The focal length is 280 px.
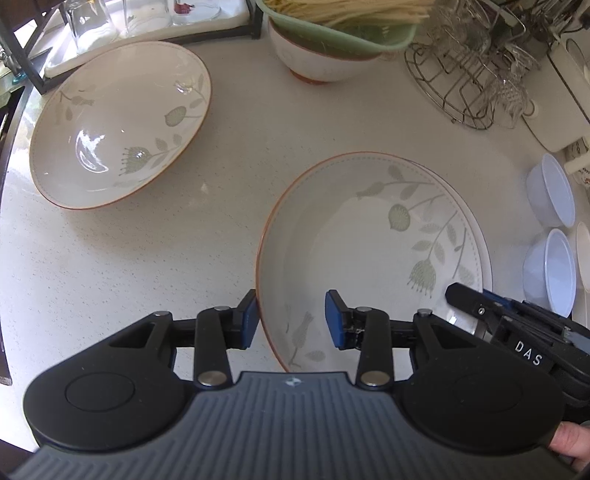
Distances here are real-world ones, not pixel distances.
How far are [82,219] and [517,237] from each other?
47.6 cm

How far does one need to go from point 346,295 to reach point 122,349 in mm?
168

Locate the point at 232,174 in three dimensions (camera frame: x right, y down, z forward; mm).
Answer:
(-51, -47, 219)

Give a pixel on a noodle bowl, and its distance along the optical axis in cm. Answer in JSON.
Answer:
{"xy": [325, 48], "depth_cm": 18.9}

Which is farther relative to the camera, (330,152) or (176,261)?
(330,152)

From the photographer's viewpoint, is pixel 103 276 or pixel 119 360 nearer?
pixel 119 360

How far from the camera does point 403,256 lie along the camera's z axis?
0.223 m

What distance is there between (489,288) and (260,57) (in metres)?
0.328

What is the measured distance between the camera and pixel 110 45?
0.205 metres

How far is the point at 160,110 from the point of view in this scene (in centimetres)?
21.9

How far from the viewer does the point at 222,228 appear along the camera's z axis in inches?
8.14

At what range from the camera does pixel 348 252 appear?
0.700 ft

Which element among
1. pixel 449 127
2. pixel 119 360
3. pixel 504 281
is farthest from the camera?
pixel 449 127

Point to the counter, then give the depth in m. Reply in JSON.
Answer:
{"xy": [240, 122], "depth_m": 0.233}

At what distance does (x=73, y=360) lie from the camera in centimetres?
5.2

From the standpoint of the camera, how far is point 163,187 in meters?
0.206

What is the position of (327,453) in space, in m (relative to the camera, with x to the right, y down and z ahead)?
(0.006, 0.040, 0.038)

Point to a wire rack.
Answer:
[464, 88]

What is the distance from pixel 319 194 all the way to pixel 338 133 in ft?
0.271

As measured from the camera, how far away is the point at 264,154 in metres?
0.229
